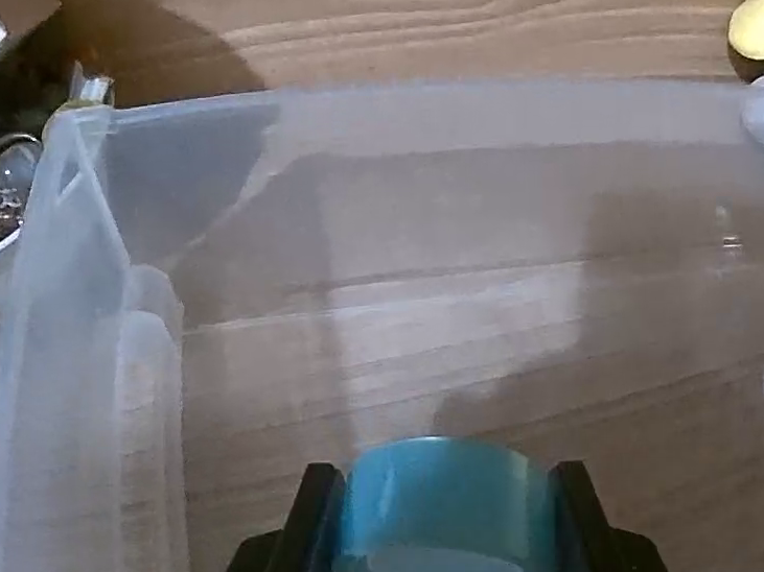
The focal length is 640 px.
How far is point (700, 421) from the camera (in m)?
0.190
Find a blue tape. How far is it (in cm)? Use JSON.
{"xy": [445, 528], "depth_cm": 9.3}
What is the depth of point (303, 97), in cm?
14.4
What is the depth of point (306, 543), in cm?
8.9
